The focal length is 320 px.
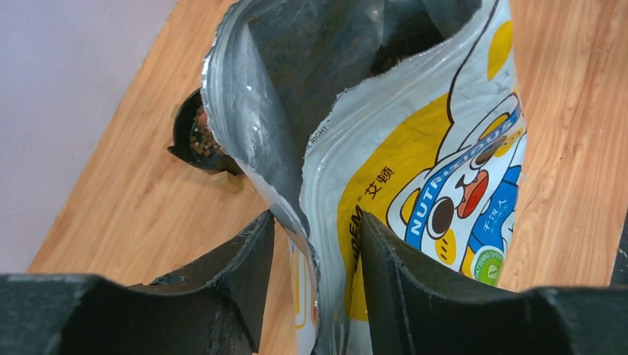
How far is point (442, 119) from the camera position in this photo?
0.133 meters

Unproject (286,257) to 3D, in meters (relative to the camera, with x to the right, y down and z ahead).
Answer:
(-0.042, 0.096, 0.401)

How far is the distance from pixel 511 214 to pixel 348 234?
0.162 metres

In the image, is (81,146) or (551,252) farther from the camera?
(81,146)

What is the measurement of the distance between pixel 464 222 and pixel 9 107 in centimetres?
54.3

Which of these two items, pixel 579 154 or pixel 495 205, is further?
pixel 579 154

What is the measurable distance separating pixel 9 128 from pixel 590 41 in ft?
2.436

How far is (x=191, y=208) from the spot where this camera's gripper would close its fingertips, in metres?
0.351

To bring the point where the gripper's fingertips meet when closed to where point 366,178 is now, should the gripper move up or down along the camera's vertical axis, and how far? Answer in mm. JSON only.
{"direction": "up", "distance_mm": 18}

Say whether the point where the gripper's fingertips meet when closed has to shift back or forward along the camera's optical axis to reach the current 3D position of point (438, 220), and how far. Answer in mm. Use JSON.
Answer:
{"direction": "forward", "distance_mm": 32}

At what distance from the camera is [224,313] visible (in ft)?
0.231

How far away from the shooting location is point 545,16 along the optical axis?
0.408 metres

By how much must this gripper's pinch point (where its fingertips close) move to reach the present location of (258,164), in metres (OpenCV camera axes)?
(-0.024, -0.024, -0.016)

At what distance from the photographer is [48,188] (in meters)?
0.475

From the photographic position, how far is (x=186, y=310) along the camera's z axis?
52mm

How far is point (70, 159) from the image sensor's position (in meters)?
0.492

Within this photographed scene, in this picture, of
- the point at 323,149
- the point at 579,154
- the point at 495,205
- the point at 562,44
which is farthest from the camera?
the point at 562,44

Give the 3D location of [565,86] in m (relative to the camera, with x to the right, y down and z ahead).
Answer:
(0.295, -0.114, 0.380)

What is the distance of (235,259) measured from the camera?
3.52 inches

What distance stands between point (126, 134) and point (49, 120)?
96 millimetres

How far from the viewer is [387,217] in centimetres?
15.4

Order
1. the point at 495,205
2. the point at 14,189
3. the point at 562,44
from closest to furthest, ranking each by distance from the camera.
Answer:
1. the point at 495,205
2. the point at 562,44
3. the point at 14,189

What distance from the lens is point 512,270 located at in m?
0.341

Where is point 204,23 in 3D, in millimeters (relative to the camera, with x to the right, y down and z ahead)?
(-195, -268, 539)

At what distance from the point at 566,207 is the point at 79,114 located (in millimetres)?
664

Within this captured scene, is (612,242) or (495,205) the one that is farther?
(612,242)
